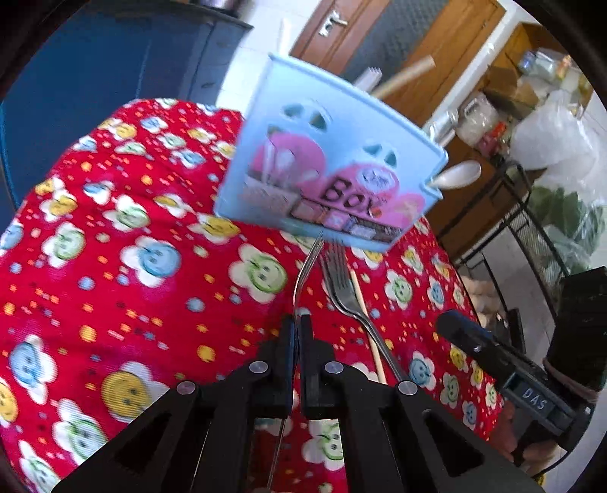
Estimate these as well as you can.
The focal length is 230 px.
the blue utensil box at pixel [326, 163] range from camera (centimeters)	15.2
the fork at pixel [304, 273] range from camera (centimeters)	17.0
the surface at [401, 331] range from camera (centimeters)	19.7
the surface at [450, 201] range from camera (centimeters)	82.1
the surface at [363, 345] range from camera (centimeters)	17.1
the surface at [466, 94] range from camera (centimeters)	80.7
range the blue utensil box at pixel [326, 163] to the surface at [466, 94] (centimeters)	142.3
